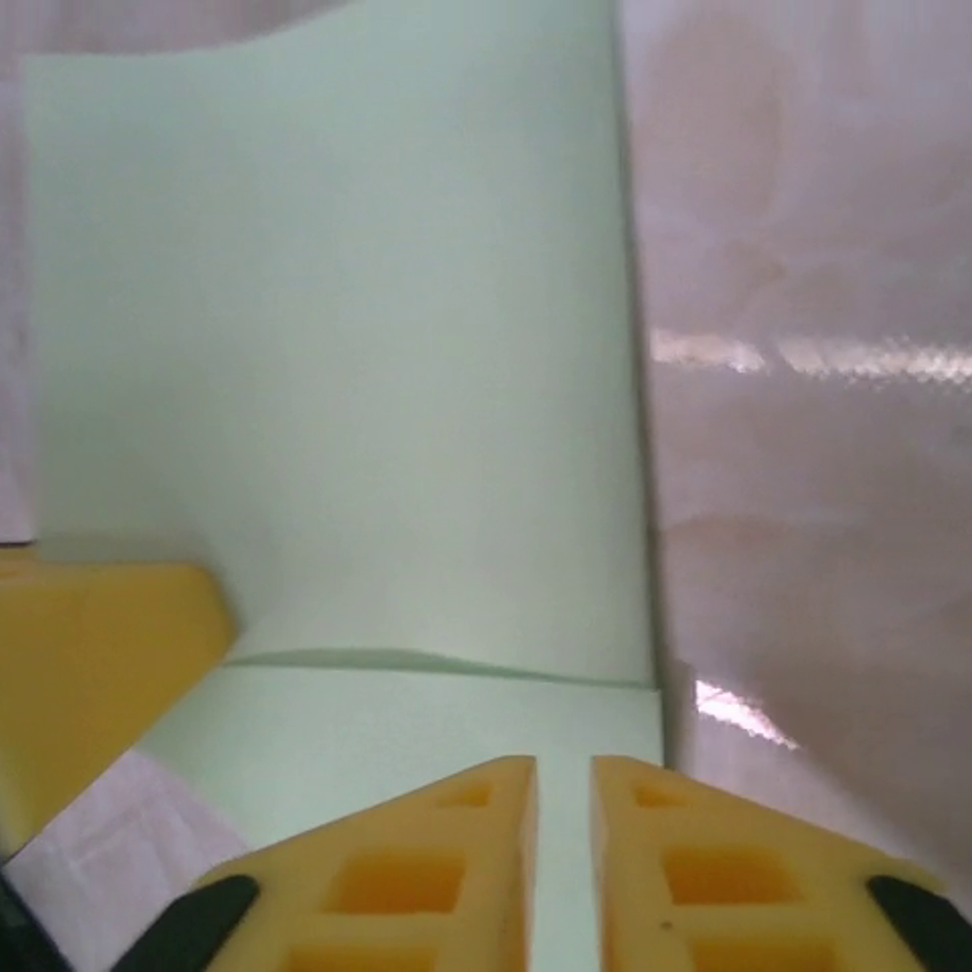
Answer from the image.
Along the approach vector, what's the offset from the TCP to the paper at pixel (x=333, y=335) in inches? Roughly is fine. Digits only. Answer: 3
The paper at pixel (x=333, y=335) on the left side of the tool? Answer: Yep
